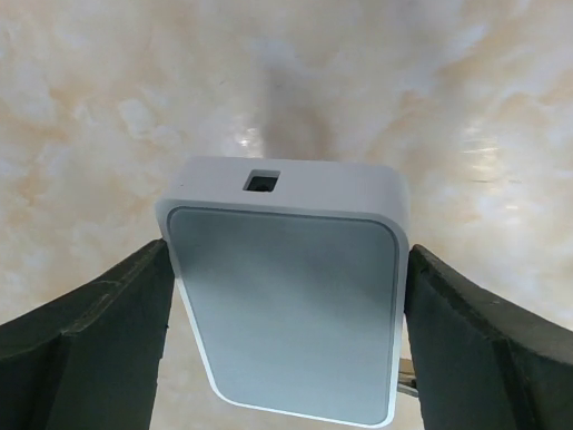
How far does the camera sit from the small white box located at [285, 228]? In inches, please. 4.8 inches
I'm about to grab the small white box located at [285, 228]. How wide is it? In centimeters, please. 6.4 centimeters
